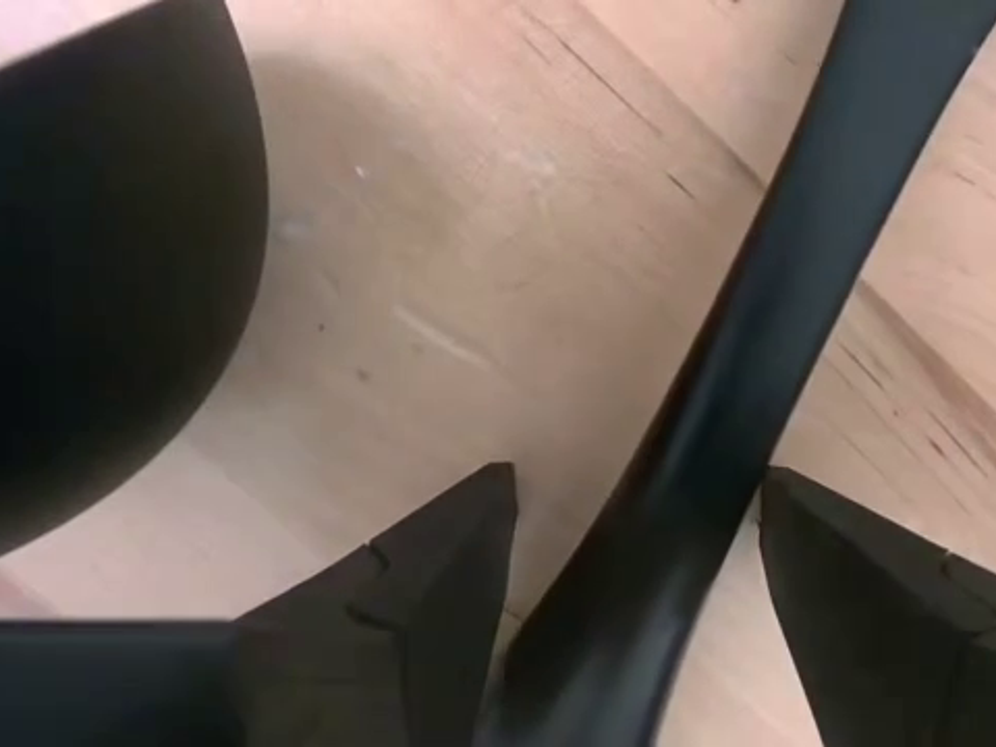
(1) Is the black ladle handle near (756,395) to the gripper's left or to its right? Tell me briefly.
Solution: In this image, the black ladle handle near (756,395) sits on the gripper's right.
